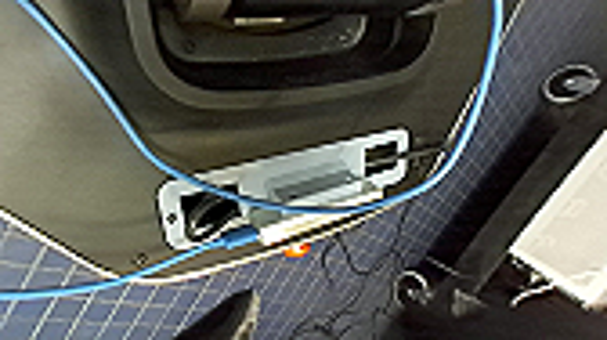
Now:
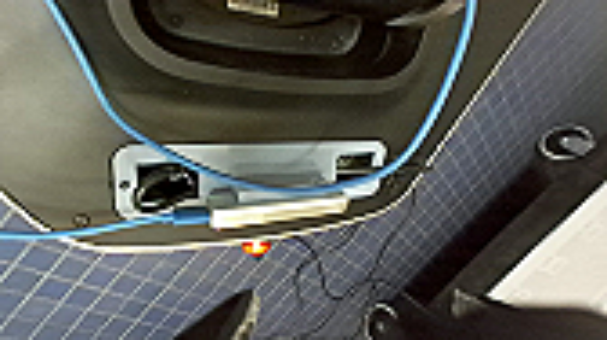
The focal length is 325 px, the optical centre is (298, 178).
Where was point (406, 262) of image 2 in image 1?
[426, 227]
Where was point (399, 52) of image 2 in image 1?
[412, 39]
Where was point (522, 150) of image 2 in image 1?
[526, 98]
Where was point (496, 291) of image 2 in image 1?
[518, 243]
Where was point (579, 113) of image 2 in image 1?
[581, 51]
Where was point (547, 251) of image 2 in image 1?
[565, 195]
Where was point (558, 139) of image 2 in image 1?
[562, 81]
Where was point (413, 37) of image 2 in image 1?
[426, 23]
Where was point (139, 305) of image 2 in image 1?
[180, 311]
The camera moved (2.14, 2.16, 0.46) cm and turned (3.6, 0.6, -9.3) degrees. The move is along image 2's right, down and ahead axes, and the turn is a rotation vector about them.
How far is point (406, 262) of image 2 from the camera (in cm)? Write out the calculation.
In image 1: (426, 227)
Lens distortion: small
With the camera's turn undone = (426, 227) rotated by (-3.6, -0.6, 9.3) degrees = (412, 268)
Disparity in x = 412 − 406 = 6 px, too small to triangulate
Depth by eye ≈ 100.4 cm
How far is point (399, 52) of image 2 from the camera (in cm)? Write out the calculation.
In image 1: (412, 39)
Lens distortion: small
With the camera's turn undone = (412, 39) rotated by (-3.6, -0.6, 9.3) degrees = (424, 82)
Disparity in y = 82 − 52 = 30 px
Pixels from centre = 82 − 178 = -96 px
Depth = (focal length × move down − pixels from centre × move ahead) / disparity = (325 × 2.16 − (-96) × 0.46) / 30 = (702 − (-44.16)) / 30 = 746.16 / 30 = 24.9 cm
